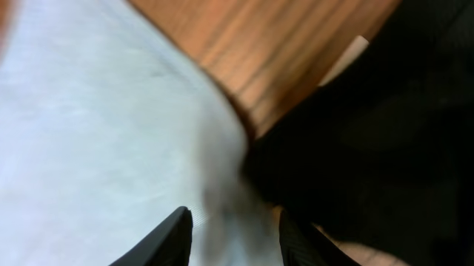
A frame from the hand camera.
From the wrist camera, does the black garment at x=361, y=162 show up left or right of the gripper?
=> right
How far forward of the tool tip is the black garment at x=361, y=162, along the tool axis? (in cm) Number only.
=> 1.7
